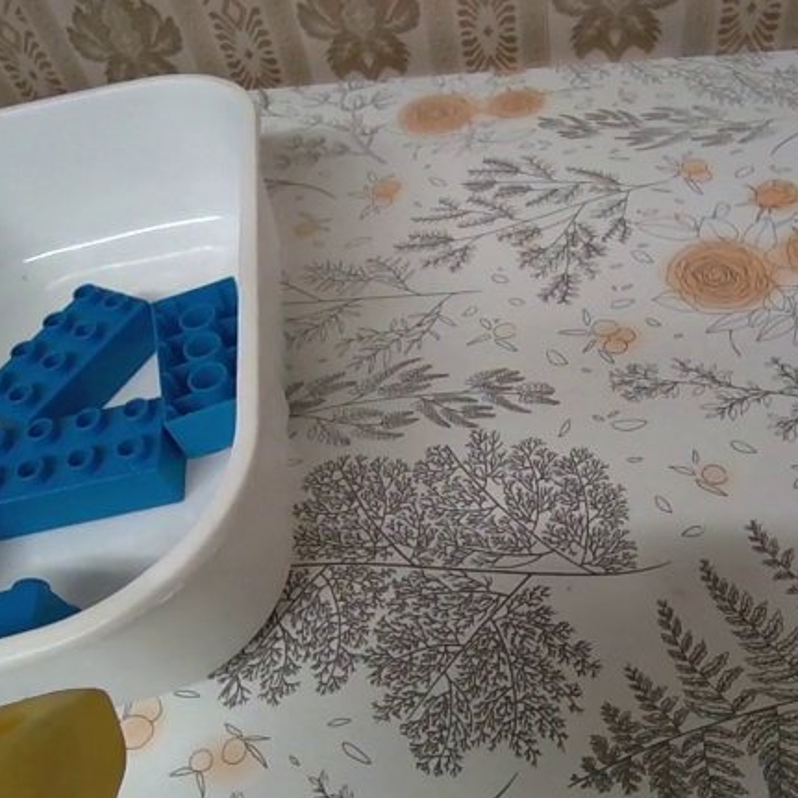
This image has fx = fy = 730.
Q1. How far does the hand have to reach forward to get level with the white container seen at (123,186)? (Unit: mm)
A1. 256 mm ahead.

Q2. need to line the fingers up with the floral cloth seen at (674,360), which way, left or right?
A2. It's right for the floral cloth seen at (674,360).

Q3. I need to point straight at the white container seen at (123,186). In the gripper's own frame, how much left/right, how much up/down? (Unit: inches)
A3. The gripper should go 5.8 in to the left and 1.6 in up.

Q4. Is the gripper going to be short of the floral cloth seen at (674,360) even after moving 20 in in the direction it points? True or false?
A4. false

